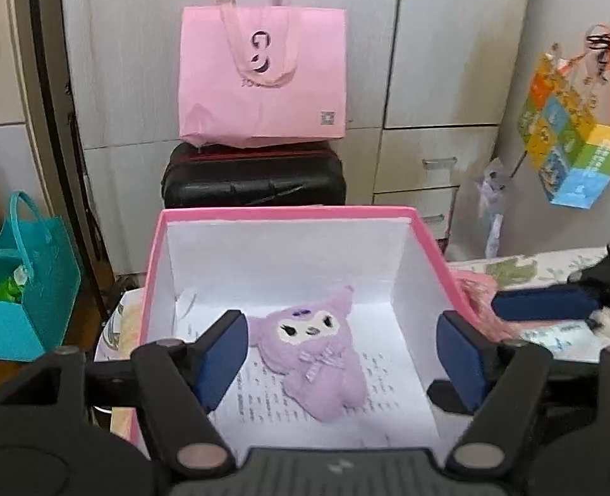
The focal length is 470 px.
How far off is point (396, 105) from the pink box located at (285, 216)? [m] 0.79 m
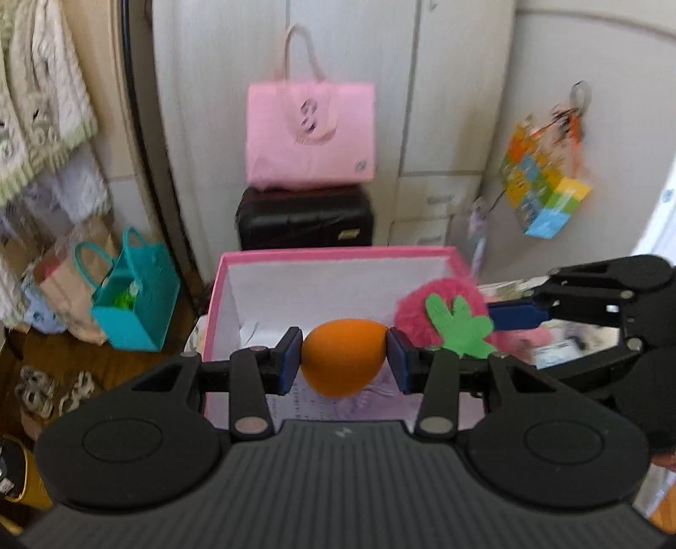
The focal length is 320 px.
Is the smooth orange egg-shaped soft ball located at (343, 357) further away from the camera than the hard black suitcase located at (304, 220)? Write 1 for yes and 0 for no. 0
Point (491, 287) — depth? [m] 0.39 m
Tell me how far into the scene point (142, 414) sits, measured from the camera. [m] 0.06 m
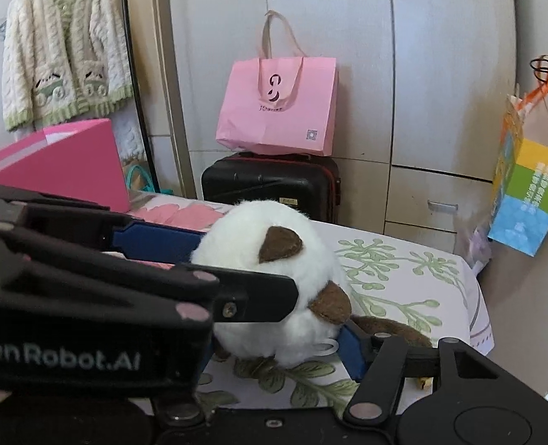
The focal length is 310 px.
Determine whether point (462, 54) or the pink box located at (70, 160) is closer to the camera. the pink box located at (70, 160)
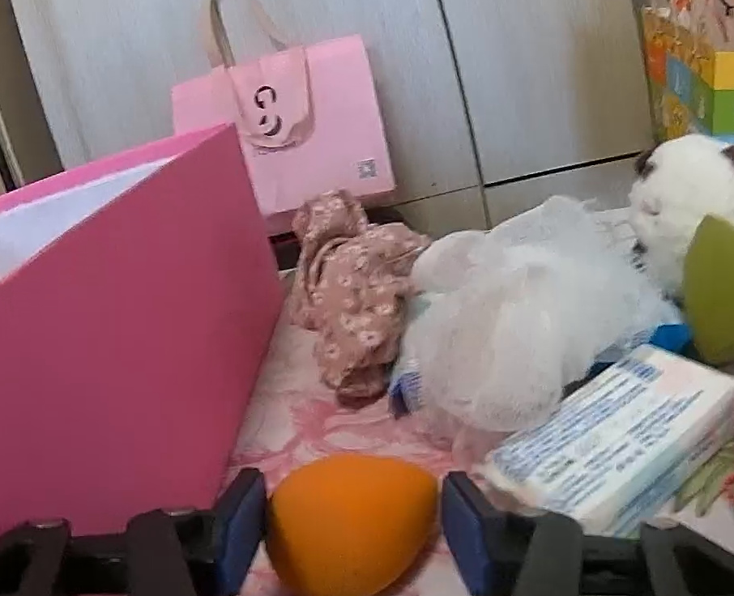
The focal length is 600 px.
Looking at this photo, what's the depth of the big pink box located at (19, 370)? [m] 0.11 m
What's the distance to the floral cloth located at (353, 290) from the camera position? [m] 0.23 m
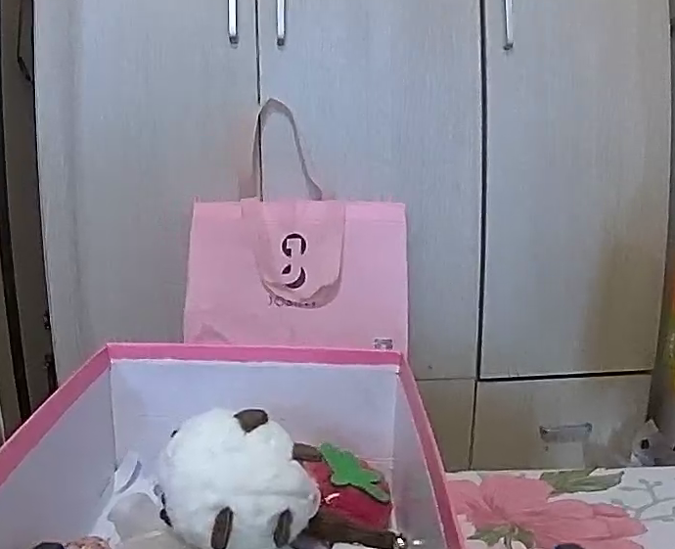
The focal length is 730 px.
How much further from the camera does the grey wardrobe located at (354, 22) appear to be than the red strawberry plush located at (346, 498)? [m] 0.65 m
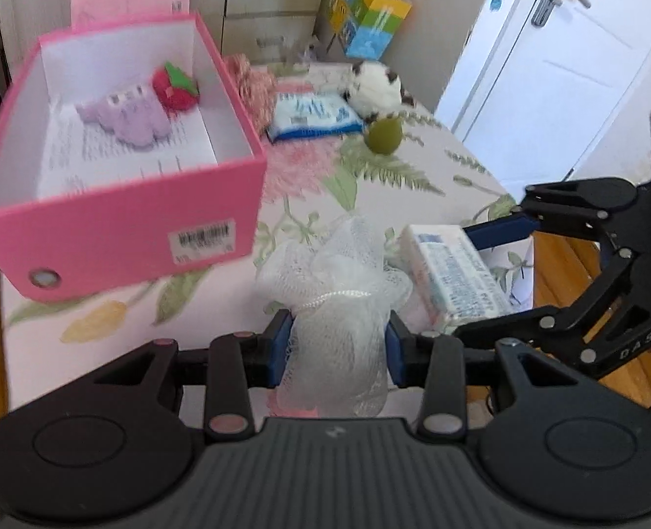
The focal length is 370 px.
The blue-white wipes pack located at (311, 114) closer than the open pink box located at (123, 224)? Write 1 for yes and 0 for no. 0
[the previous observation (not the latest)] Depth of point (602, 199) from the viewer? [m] 1.17 m
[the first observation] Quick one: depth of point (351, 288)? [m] 0.41 m
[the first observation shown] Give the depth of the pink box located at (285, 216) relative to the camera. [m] 0.36 m
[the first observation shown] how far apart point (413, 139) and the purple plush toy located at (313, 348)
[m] 0.89 m
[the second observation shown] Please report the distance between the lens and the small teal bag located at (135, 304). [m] 0.69 m
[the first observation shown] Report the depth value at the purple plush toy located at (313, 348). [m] 0.35 m
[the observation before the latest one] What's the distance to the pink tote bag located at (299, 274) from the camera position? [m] 1.03 m
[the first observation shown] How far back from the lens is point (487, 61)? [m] 1.02 m
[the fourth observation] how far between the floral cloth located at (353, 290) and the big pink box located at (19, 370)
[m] 0.14 m
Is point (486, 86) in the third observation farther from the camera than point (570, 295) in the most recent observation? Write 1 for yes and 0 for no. 0
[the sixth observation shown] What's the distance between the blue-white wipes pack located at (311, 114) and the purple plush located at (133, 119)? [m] 0.21 m
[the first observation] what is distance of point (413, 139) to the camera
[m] 1.13 m
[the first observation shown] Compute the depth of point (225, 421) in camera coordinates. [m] 0.33 m
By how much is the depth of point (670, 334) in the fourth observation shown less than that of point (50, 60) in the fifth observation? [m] 0.84 m
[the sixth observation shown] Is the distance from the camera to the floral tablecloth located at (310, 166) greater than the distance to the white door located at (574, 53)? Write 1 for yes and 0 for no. 0
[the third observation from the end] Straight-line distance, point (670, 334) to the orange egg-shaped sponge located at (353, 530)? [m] 0.14 m
